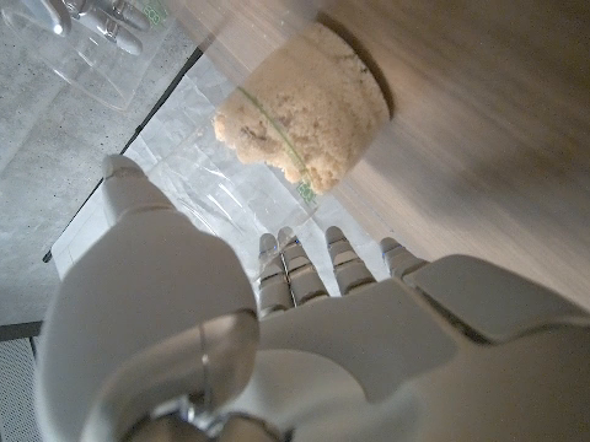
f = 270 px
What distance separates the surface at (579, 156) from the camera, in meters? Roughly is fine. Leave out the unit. 0.07
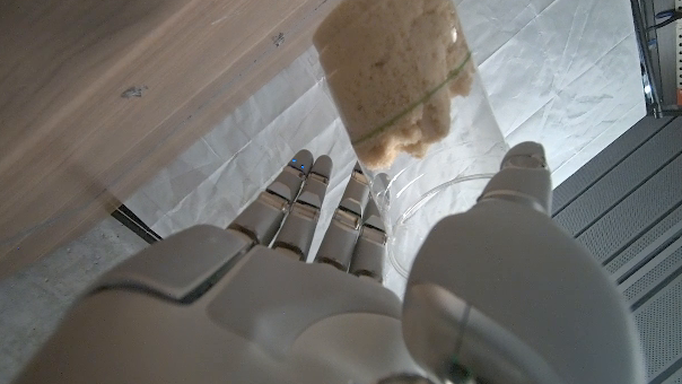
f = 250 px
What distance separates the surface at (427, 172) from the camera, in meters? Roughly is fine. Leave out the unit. 0.11
